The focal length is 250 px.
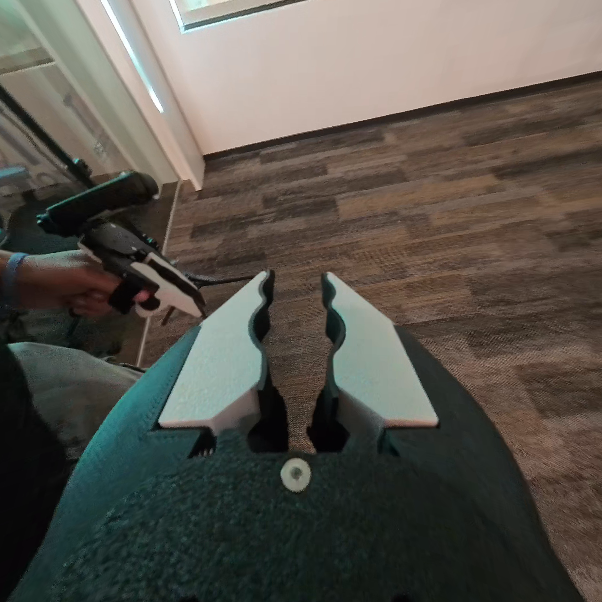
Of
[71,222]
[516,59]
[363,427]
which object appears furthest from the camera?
[516,59]

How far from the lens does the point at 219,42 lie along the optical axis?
159.1cm

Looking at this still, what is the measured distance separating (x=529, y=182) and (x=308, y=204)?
1.355 m

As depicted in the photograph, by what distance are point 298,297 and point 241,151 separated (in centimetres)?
156.5

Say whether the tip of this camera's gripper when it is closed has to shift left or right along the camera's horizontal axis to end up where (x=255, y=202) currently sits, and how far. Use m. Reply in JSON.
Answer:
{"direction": "left", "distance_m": 0.325}

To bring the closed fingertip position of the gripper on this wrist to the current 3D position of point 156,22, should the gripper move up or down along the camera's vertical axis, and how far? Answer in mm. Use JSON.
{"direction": "up", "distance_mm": 1623}

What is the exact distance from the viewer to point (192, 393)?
0.229 feet

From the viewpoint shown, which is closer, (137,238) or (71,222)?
(71,222)

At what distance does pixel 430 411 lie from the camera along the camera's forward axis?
0.065 metres

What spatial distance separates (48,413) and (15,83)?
1758mm

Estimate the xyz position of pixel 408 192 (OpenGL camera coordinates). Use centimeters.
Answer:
(69.7, 70.3, -164.0)

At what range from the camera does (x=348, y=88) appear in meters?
1.868

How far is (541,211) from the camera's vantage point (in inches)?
55.71

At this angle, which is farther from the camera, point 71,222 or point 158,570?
point 71,222

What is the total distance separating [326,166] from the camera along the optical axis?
1.904 metres

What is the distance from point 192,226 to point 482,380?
186.8 cm

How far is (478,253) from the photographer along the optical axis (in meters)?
1.329

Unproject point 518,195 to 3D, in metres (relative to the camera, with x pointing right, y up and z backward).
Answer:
(1.288, 0.622, -1.494)

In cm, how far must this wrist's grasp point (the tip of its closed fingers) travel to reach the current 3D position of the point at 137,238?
29.7

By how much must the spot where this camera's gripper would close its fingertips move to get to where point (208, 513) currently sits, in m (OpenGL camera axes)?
(-0.016, -0.053, 0.108)

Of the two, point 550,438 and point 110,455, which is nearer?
point 110,455

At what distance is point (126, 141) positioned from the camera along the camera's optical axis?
1.694 meters

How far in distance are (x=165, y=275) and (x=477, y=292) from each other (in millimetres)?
1357

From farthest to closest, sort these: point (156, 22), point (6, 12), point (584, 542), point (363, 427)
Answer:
1. point (156, 22)
2. point (6, 12)
3. point (584, 542)
4. point (363, 427)

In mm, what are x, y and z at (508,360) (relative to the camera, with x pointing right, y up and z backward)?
(861, -245, -1047)

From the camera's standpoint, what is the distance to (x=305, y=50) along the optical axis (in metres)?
1.672

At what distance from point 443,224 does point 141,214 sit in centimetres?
208.8
